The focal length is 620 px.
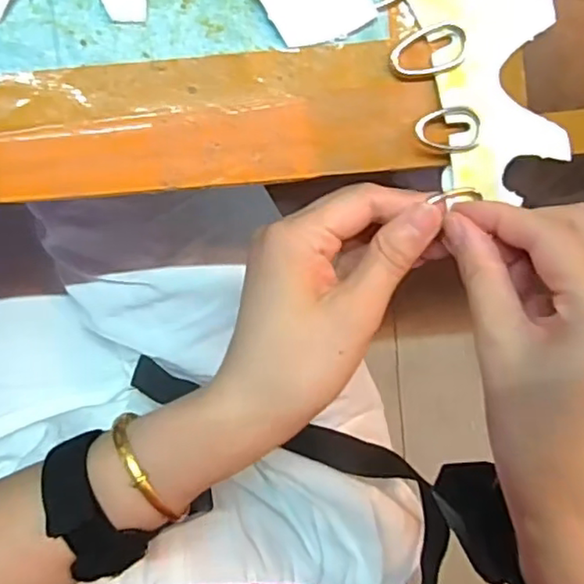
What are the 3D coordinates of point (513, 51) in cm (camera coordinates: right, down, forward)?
(9.3, -10.4, 26.5)

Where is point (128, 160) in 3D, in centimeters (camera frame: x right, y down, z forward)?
(-6.9, -5.6, 25.2)

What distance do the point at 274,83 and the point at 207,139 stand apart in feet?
0.122

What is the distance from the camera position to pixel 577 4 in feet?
0.877

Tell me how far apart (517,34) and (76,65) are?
18.6cm

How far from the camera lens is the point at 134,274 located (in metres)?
0.391

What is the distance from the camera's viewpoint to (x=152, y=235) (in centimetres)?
38.4

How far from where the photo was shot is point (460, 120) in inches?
10.45

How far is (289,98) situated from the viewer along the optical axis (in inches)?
10.16

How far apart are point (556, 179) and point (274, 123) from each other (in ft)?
2.106

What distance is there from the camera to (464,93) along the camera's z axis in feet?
0.866

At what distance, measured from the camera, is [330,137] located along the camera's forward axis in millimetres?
264

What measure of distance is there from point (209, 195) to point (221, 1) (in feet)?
0.509

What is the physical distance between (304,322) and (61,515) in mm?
133

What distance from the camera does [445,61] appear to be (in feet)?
0.860

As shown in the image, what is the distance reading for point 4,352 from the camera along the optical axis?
423 millimetres

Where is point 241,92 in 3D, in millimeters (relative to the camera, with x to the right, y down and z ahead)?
(-22, -85, 255)

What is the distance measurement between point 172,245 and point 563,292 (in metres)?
0.235
